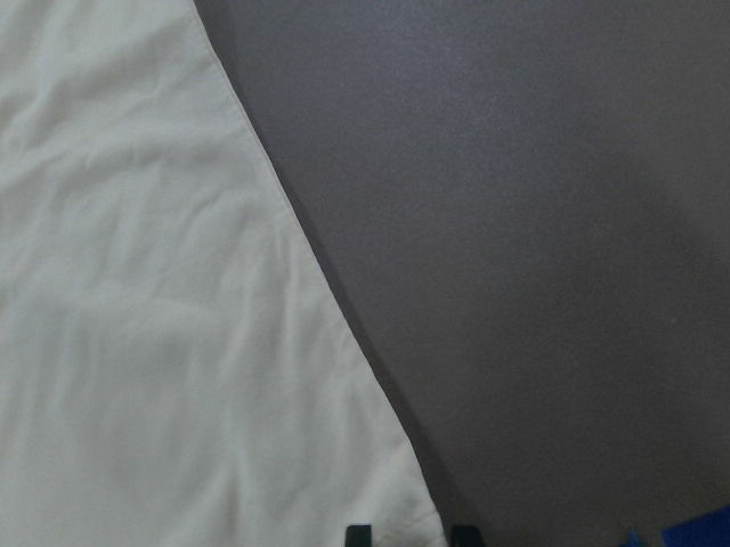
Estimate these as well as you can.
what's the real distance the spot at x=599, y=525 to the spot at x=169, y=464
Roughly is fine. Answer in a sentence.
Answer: I'd say 136 millimetres.
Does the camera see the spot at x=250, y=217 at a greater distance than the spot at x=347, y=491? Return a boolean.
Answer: True
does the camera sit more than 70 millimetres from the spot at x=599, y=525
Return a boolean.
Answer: True
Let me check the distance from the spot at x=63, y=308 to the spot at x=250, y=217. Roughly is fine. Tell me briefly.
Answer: 81 millimetres
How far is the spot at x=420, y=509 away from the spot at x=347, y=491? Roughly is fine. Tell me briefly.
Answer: Approximately 23 millimetres.
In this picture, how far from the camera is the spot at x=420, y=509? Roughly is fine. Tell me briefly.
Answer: Looks like 156 millimetres.
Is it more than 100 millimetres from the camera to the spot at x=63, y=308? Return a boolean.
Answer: True
